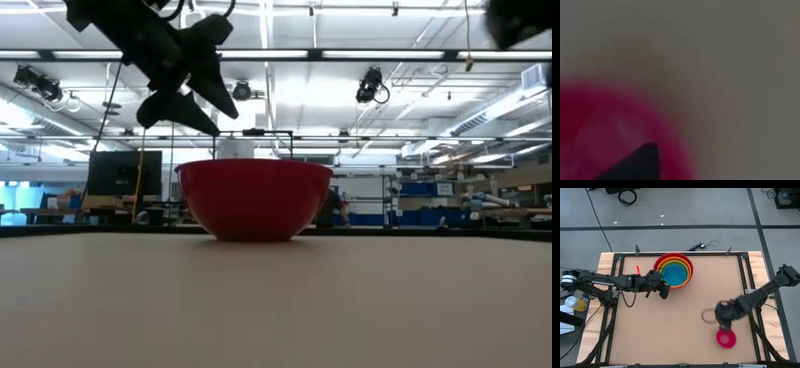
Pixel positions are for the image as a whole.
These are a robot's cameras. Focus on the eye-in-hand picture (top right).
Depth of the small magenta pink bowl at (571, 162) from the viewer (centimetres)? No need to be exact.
24
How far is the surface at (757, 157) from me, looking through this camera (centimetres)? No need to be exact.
23
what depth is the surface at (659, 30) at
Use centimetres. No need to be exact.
21
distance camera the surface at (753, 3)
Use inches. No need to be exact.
8
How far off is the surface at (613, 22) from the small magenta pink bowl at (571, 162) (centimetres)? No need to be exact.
10
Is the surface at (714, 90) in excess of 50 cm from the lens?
No
